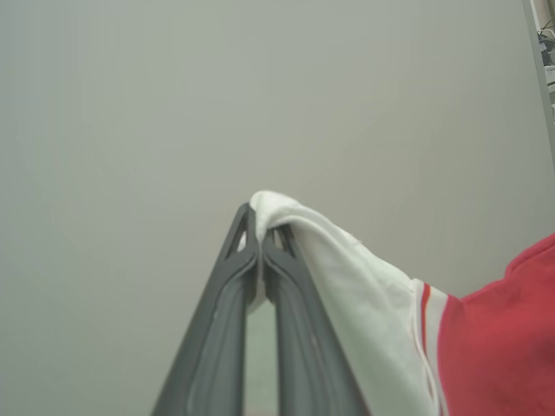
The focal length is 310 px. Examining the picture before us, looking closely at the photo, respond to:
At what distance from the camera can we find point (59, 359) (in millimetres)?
403

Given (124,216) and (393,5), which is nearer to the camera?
(124,216)

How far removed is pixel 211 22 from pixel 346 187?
32.1 centimetres

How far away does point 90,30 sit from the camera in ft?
1.176

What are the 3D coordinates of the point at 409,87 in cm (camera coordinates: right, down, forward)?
(22.1, -20.4, 52.2)

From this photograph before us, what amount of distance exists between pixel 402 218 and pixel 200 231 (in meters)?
0.343

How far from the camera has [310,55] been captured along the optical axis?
0.456 meters

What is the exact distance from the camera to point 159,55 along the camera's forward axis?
0.387 m

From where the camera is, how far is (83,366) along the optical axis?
414mm

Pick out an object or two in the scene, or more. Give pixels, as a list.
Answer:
- white sleeve [341,270]

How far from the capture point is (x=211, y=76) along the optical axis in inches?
16.23

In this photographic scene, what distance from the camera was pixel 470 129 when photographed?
0.573 meters

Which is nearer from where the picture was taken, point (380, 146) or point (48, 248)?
point (48, 248)

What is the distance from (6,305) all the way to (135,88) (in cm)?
34.2

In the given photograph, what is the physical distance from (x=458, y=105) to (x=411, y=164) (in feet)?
0.476

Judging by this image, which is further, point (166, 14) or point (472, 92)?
point (472, 92)

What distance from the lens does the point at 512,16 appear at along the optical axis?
23.04 inches

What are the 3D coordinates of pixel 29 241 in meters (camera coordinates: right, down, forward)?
(-0.328, 0.046, 0.372)
